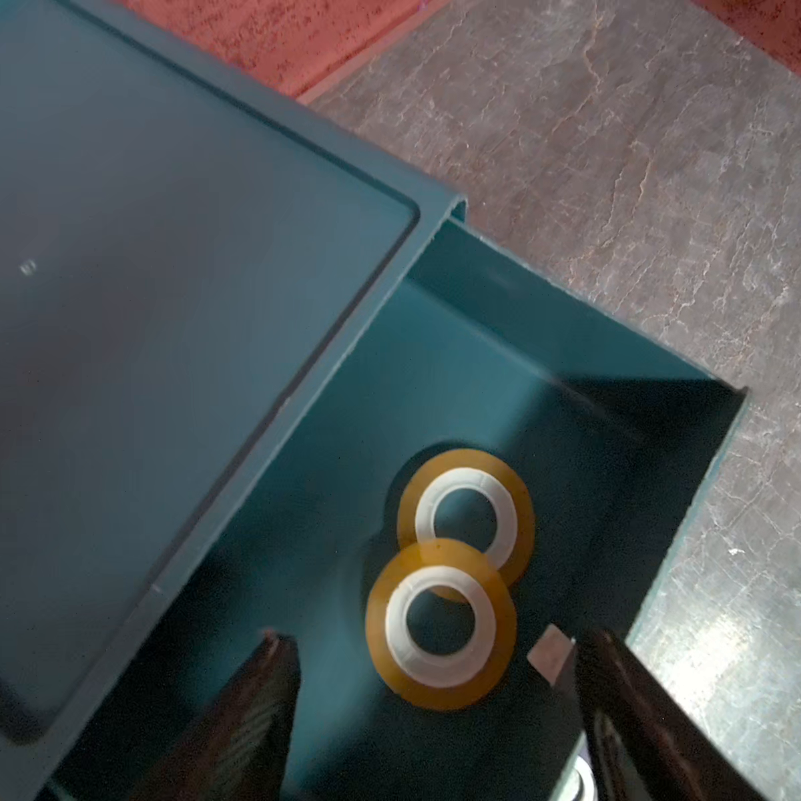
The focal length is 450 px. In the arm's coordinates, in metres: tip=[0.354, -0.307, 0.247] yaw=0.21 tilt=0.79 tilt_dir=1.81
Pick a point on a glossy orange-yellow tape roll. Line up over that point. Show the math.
Glossy orange-yellow tape roll: pixel (441, 682)
Going straight down, the gripper lands at: (444, 610)
Offset right in the picture ≈ 0.000 m
Offset up in the picture ≈ -0.021 m
Picture right, in the arm's axes = (cos(yaw), sin(yaw)) = (cos(0.21), sin(0.21)) = (0.978, 0.208)
Picture up, in the arm's axes = (-sin(yaw), cos(yaw)) = (-0.208, 0.978)
Move = offset right × picture right + offset up × picture up = 0.000 × (0.978, 0.208) + (-0.021) × (-0.208, 0.978) = (0.004, -0.021) m
New position = tip + move = (0.354, -0.307) + (0.004, -0.021) = (0.358, -0.328) m
Distance to move = √(0.004² + (-0.021)²) = 0.021 m
Lined up to begin with (within 0.02 m)? 0.021 ≥ 0.02, so no
